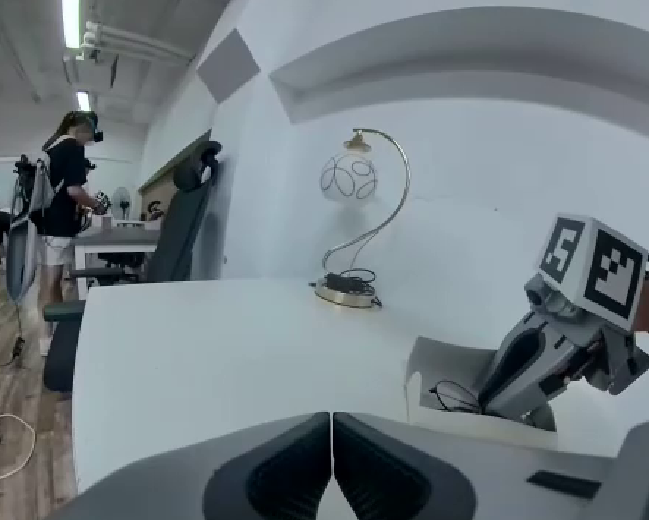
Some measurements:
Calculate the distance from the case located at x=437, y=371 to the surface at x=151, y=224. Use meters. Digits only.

2.255

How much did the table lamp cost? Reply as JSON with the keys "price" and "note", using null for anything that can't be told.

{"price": null, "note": "The photo doesn't show what the lamp cost."}

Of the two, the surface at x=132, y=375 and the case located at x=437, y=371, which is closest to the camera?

surface at x=132, y=375

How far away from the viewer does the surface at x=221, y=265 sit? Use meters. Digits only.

0.780

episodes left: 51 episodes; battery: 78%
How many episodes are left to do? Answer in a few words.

51 episodes

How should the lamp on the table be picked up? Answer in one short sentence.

Hold it firmly and keep it upright, taking care not to knock the hanging shade or snag the cord.

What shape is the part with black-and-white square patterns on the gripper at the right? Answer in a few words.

A cube

